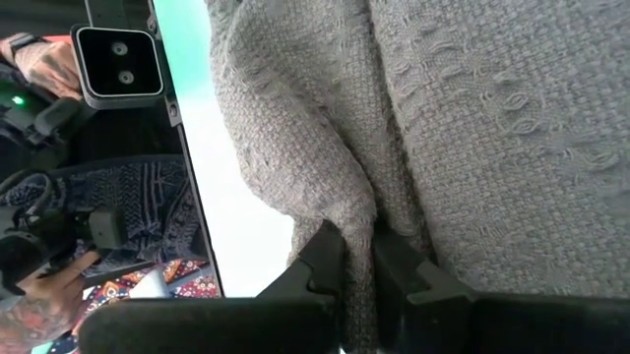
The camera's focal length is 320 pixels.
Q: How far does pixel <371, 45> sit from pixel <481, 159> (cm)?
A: Close to 5.1 centimeters.
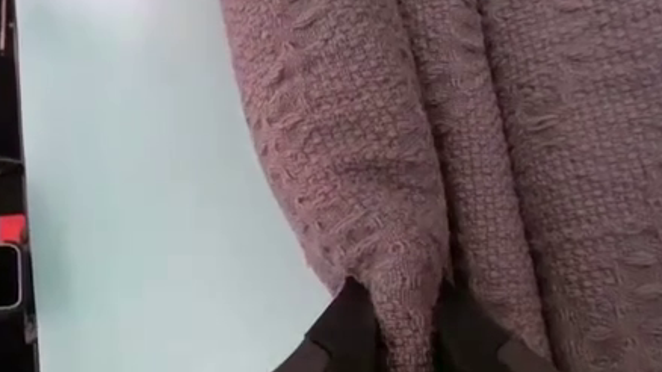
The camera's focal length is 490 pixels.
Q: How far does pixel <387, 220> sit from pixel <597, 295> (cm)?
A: Close to 5.1 centimeters.
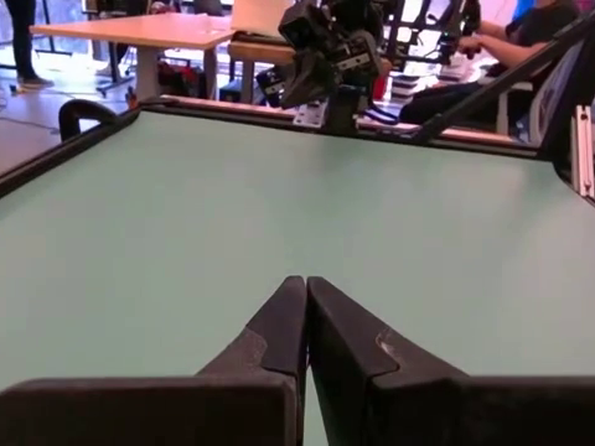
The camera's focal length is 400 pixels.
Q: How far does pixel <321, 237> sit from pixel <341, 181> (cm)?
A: Close to 15.4 centimeters.
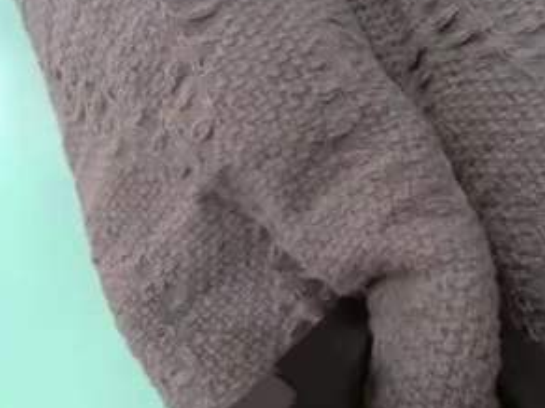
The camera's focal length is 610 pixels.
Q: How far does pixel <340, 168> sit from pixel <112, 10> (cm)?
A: Close to 5.6 centimeters.
